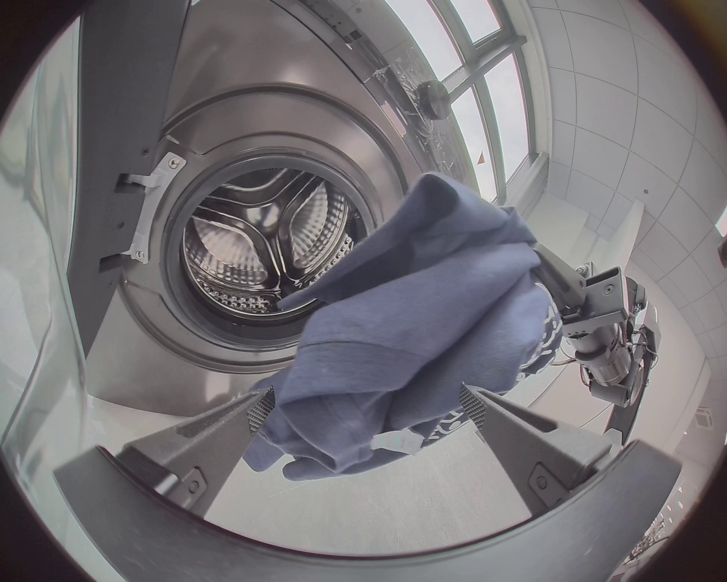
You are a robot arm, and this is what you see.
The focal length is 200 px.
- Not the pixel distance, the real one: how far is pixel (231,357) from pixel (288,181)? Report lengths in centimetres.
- Roughly 41.3 centimetres.
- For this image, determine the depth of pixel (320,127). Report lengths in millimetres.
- Roughly 181 millimetres.
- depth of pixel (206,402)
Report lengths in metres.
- Roughly 0.325 metres.
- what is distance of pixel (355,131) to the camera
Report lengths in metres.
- Roughly 0.200 metres.
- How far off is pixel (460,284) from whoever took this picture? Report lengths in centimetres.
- Roughly 9.6 centimetres.
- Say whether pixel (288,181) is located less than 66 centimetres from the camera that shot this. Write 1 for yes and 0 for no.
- 1
